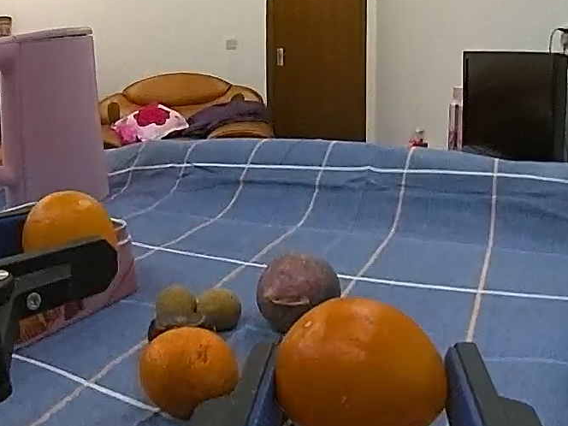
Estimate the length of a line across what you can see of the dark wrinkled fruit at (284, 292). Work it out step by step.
Real size ≈ 4.7 cm
Endpoints: (259, 310), (327, 263)
Apparent size = √((327 - 259)² + (310 - 263)²) = 83 px
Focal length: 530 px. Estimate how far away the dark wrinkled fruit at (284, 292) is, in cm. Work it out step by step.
Depth = focal length × real size / apparent size = 530 × 4.7 / 83 = 30.0 cm
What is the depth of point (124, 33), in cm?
397.5
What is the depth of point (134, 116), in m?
3.461
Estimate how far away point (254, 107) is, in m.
3.769
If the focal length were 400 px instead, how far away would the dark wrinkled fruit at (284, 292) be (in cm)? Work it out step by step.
Depth = focal length × real size / apparent size = 400 × 4.7 / 83 = 22.7 cm
